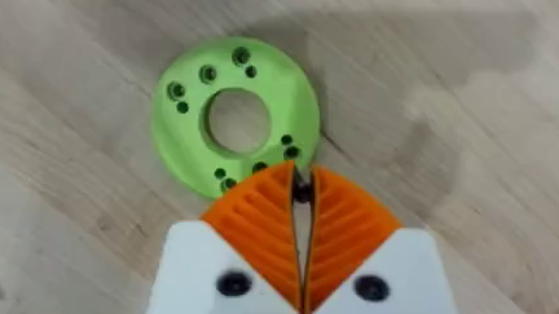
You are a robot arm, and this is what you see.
**Question:** In this picture, how far from the camera is the surface at 174,62? (in inches)
**Answer:** 10.2 inches

**Question:** What's the distance to the surface at 522,71 from the camera position? (in inches)
**Answer:** 10.2 inches

**Question:** If you stretched a string from the surface at 387,104 straight to the surface at 105,251, how long would it be? (in inches)
**Answer:** 7.3 inches

**Question:** depth from camera for the surface at 38,224
(in inches)
**Answer:** 11.0 inches

**Question:** Estimate how far the surface at 174,62 lies from the surface at 531,309 in the physical scene. (in inches)
**Answer:** 10.3 inches

**Question:** distance camera the surface at 387,104
(in inches)
**Answer:** 10.4 inches

**Question:** the depth at the surface at 531,309? (in inches)
**Answer:** 11.5 inches

